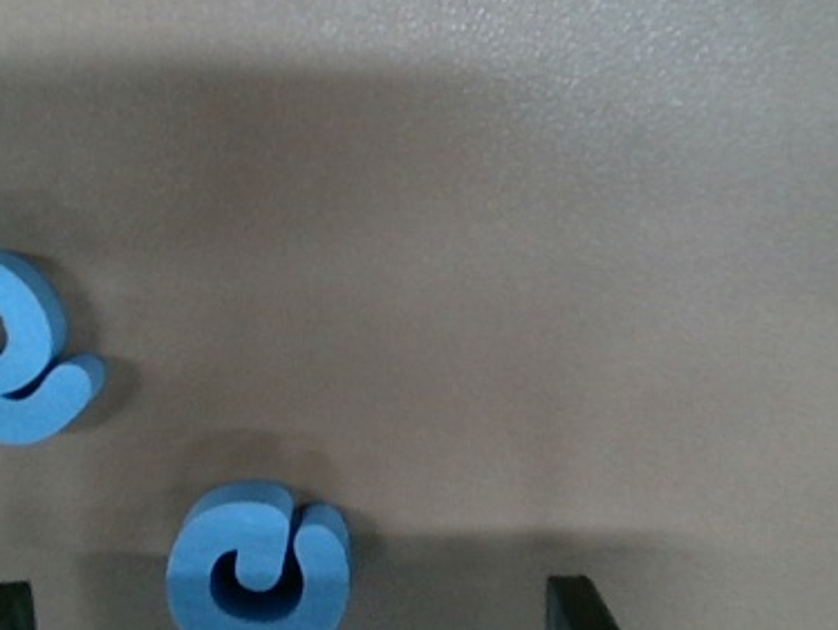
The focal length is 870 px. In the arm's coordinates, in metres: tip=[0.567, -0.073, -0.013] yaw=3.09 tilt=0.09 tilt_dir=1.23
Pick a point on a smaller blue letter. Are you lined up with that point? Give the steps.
Smaller blue letter: pixel (14, 395)
Going straight down, the gripper lands at: (293, 592)
Error right in the picture: about -0.044 m
Error up in the picture: about 0.044 m
Picture right, in the arm's axes = (cos(yaw), sin(yaw)) = (cos(3.09), sin(3.09)) = (-0.999, 0.052)
Picture up, in the arm's axes = (-sin(yaw), cos(yaw)) = (-0.052, -0.999)
Move = error right * picture right + error up * picture up = -0.044 * (-0.999, 0.052) + 0.044 * (-0.052, -0.999) = (0.042, -0.046) m
New position = tip + move = (0.567, -0.073) + (0.042, -0.046) = (0.609, -0.119) m
Distance to move = sqrt(0.042^2 + (-0.046)^2) = 0.062 m
Lined up (within 0.02 m)? 0.062 >= 0.02, so no
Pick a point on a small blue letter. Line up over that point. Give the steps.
Small blue letter: pixel (258, 575)
Going straight down, the gripper lands at: (293, 592)
Error right in the picture: about -0.005 m
Error up in the picture: about 0.013 m
Picture right, in the arm's axes = (cos(yaw), sin(yaw)) = (cos(3.09), sin(3.09)) = (-0.999, 0.052)
Picture up, in the arm's axes = (-sin(yaw), cos(yaw)) = (-0.052, -0.999)
Move = error right * picture right + error up * picture up = -0.005 * (-0.999, 0.052) + 0.013 * (-0.052, -0.999) = (0.004, -0.013) m
New position = tip + move = (0.567, -0.073) + (0.004, -0.013) = (0.571, -0.086) m
Distance to move = sqrt(0.004^2 + (-0.013)^2) = 0.014 m
Already lined up (within 0.02 m)? 0.014 < 0.02, so yes
